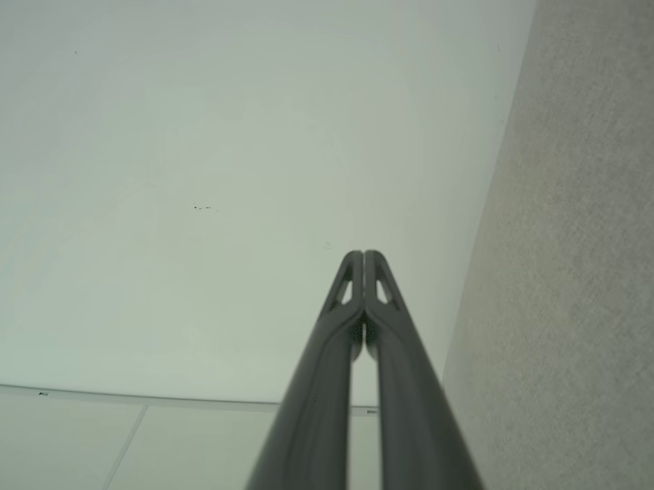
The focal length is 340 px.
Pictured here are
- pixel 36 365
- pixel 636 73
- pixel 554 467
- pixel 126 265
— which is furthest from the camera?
pixel 36 365

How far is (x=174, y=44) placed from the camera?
50.2 cm

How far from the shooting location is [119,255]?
679mm

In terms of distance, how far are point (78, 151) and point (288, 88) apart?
0.378m

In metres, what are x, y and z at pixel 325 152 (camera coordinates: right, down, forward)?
(-0.001, -0.152, 0.547)

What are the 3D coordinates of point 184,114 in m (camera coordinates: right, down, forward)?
(-0.225, -0.208, 0.545)

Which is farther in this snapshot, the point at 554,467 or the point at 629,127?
the point at 554,467

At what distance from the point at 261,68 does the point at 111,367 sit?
2.589 ft

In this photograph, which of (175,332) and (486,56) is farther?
(175,332)

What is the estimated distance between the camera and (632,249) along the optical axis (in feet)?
0.483

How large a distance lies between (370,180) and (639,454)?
473mm

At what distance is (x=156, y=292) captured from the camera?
717mm

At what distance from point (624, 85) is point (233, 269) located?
2.076 ft

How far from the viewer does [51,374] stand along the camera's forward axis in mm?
886

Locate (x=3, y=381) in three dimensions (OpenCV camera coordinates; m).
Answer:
(-0.856, 0.363, 0.920)

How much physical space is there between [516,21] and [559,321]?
1.472 ft

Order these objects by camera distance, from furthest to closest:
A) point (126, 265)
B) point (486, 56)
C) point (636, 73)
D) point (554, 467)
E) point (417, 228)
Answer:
point (126, 265)
point (417, 228)
point (486, 56)
point (554, 467)
point (636, 73)

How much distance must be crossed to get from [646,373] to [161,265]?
72.3 centimetres

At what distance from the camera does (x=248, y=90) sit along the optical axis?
52.1 cm

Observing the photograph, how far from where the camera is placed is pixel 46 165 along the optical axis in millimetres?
608

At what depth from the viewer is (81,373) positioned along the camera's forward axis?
0.874m

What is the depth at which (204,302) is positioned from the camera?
723 millimetres

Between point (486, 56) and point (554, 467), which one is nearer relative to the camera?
point (554, 467)
